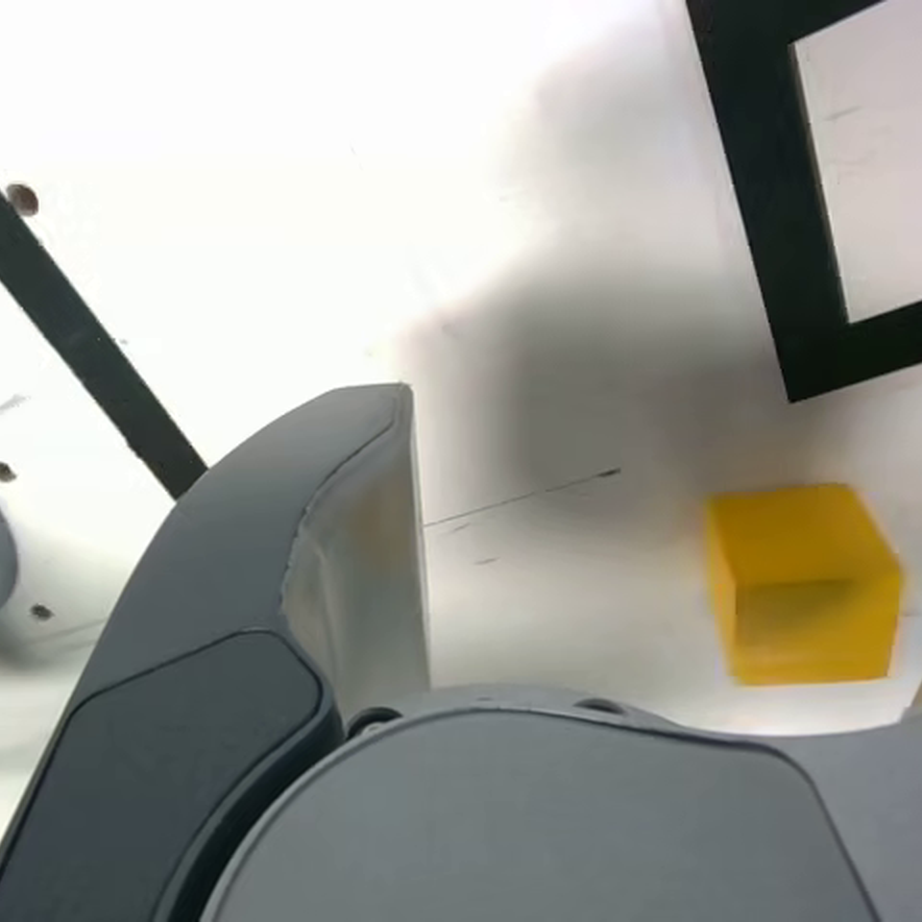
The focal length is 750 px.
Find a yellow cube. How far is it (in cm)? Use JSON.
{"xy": [805, 577], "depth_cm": 19.1}
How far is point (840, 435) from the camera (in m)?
0.21
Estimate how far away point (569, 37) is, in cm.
16.3
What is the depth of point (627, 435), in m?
0.22
